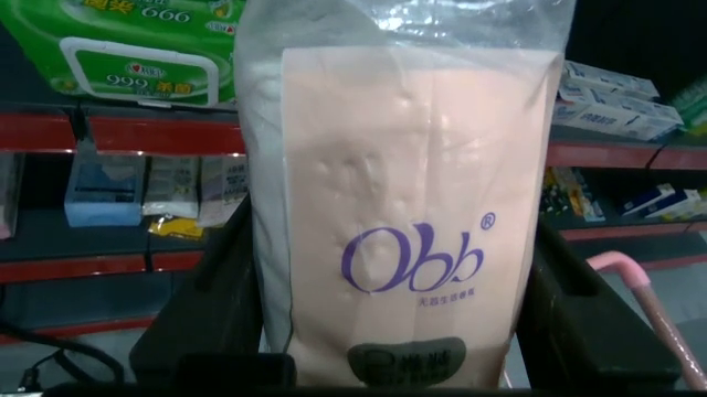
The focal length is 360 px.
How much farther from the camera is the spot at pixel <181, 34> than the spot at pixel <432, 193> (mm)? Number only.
222
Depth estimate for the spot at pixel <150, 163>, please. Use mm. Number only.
712
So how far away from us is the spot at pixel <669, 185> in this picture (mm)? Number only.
1073
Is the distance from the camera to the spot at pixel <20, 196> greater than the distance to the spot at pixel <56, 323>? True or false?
False.
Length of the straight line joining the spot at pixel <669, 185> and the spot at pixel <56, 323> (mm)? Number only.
1701
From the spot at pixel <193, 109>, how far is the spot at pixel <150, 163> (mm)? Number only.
411
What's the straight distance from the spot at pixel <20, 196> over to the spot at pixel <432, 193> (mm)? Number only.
836
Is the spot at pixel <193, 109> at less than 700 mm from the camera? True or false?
True.
